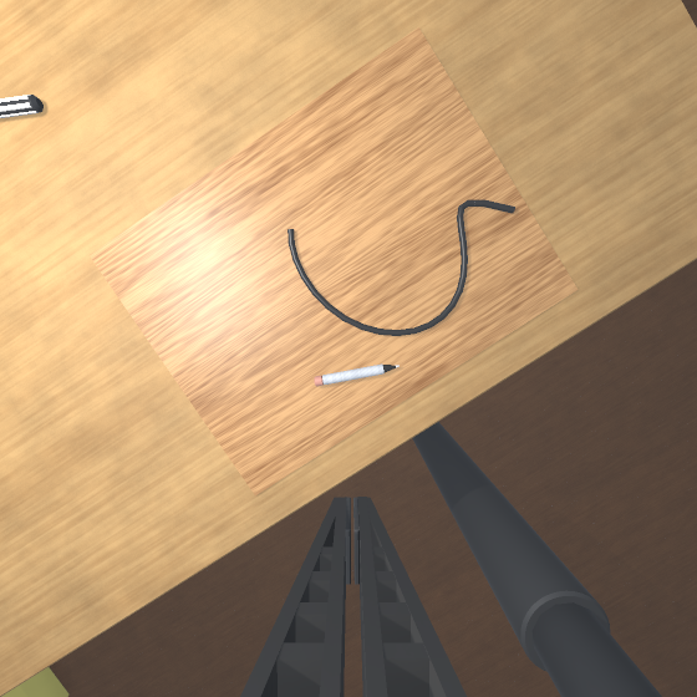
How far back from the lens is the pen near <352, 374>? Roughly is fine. Roughly 0.36 m.
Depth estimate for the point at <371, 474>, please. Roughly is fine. Close to 1.15 m.
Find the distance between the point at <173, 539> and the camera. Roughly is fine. 0.38 m from the camera.
